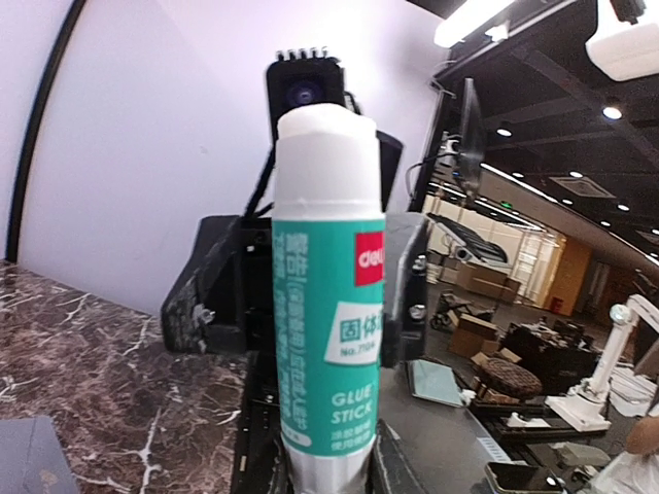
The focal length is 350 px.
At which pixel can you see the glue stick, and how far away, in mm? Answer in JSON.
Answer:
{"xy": [327, 309], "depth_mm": 62}

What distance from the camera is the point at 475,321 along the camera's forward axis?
338.1 cm

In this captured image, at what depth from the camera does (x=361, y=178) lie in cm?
6.1

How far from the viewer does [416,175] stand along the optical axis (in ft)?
2.668

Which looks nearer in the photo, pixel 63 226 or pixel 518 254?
pixel 63 226

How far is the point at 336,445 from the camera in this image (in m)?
0.068

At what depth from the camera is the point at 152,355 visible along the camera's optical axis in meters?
0.575

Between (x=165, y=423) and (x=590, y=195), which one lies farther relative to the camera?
(x=590, y=195)

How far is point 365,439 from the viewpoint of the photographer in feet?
0.236

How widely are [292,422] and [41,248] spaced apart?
1.011 m

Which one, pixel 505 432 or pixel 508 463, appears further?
pixel 505 432

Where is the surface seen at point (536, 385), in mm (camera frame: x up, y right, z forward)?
(-609, 962, 1292)

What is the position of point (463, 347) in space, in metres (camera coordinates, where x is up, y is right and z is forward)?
(-1.030, 1.493, 3.396)

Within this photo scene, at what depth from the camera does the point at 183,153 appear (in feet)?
2.486

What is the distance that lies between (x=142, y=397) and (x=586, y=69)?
142.28 inches

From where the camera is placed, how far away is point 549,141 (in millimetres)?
3662

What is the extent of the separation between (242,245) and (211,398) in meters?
0.443

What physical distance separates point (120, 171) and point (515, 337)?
144.46 inches
